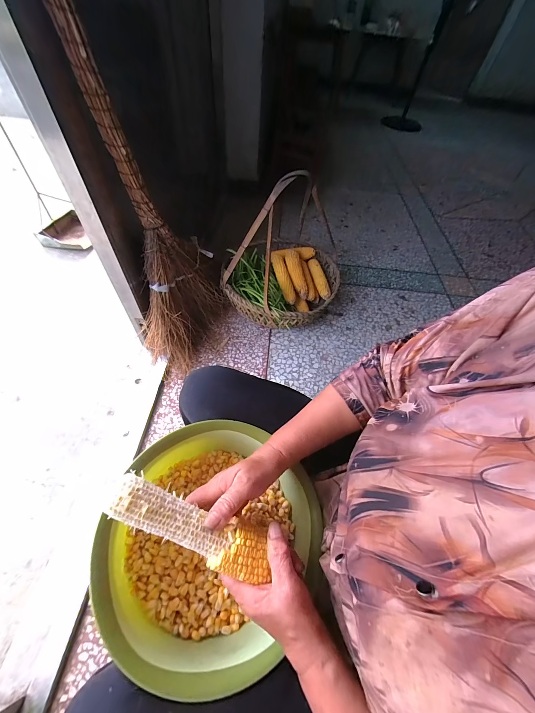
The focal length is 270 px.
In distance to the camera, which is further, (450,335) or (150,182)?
(150,182)

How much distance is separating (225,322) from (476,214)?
220.4cm

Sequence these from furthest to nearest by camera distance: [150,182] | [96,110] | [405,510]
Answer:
[150,182], [96,110], [405,510]

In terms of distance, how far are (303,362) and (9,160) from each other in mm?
1590

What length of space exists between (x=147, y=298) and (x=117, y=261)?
0.141m

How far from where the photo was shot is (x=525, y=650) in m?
0.140

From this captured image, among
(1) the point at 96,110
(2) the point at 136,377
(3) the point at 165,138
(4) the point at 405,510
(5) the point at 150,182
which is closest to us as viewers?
(4) the point at 405,510

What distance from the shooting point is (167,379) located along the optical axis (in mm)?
912

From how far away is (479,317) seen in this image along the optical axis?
23.9cm

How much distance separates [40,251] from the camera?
1.287 m

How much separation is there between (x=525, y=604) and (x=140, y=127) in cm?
193.8

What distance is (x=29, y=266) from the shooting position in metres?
1.292

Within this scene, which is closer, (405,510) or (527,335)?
(527,335)

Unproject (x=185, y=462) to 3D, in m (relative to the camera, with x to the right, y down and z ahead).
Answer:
(-0.129, 0.167, 0.423)

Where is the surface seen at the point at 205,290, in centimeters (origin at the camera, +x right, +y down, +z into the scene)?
(-23.1, -24.2, 99.2)

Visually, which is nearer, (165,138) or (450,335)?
(450,335)

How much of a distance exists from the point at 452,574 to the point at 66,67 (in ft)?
2.650

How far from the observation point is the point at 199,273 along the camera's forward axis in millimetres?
942

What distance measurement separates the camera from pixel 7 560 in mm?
640

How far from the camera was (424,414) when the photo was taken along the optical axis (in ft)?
0.834

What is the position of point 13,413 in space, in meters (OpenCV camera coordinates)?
(-0.813, 0.183, 0.861)

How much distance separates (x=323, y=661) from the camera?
0.828 ft

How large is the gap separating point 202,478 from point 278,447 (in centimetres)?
16.4
